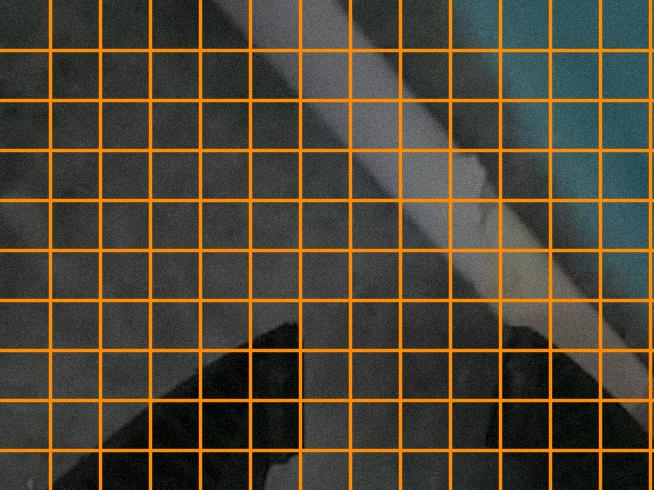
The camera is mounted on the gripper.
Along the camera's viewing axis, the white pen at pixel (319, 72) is 12.3 centimeters out.
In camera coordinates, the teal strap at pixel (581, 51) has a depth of 12.8 centimeters.
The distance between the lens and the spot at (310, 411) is 14.7 centimeters.
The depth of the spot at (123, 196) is 13.5 centimeters.
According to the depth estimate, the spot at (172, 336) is 14.2 centimeters from the camera.
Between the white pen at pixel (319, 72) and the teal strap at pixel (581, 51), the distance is 4.1 centimeters.
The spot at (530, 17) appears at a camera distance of 12.7 centimeters.
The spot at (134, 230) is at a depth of 13.6 centimeters.
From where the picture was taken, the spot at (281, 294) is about 14.0 centimeters away.
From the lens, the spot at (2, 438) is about 14.8 centimeters away.
